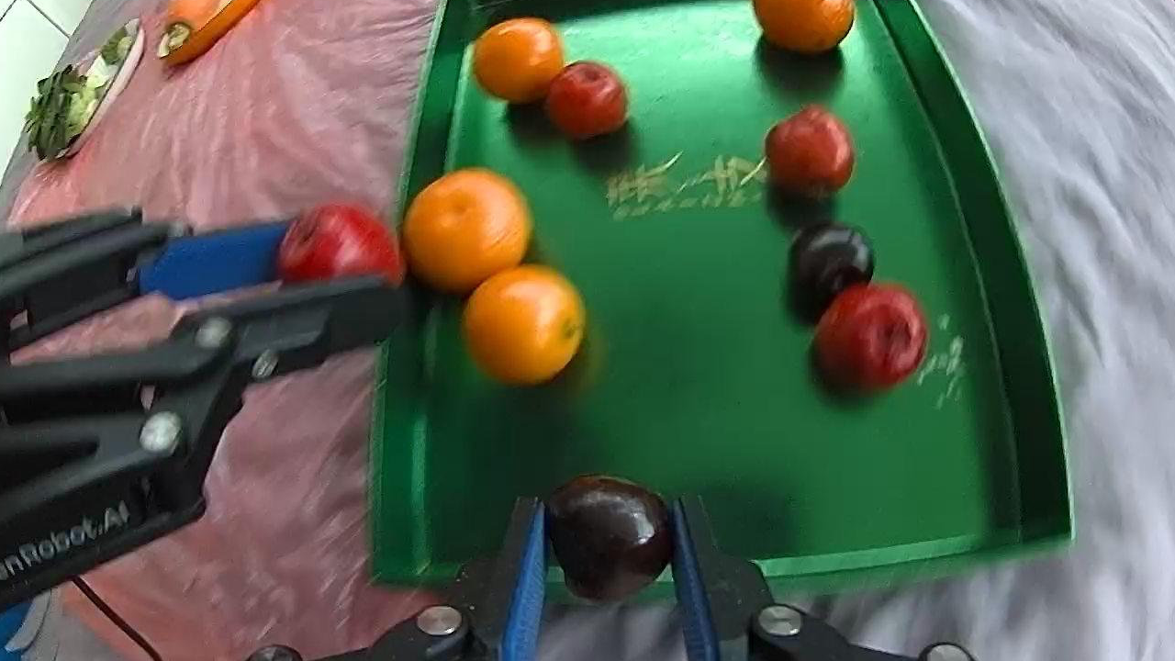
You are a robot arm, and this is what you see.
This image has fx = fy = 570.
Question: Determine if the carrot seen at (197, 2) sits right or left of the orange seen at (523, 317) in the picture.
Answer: left

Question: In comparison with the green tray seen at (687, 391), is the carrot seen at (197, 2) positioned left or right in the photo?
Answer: left

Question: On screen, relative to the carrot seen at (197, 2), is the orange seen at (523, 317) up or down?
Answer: down

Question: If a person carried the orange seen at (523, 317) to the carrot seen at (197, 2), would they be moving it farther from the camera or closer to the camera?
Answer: farther

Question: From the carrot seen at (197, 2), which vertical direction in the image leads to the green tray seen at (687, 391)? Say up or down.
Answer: down

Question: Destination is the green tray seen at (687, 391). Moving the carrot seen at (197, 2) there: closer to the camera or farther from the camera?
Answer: closer

